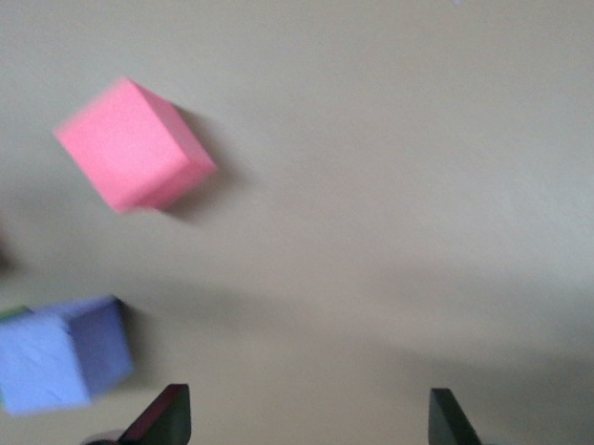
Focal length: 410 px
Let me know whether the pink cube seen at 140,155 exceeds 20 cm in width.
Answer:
no
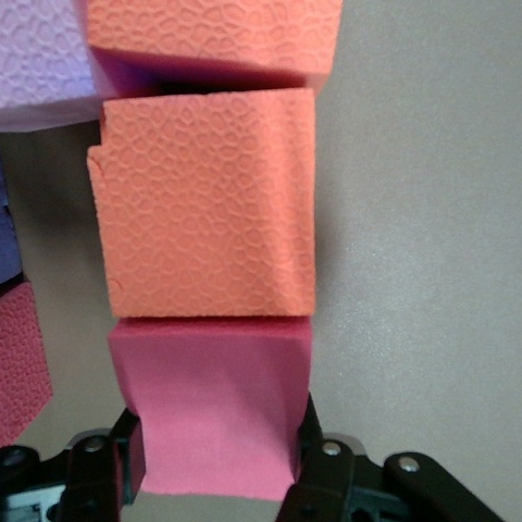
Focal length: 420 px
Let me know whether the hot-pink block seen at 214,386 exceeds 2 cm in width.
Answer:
yes
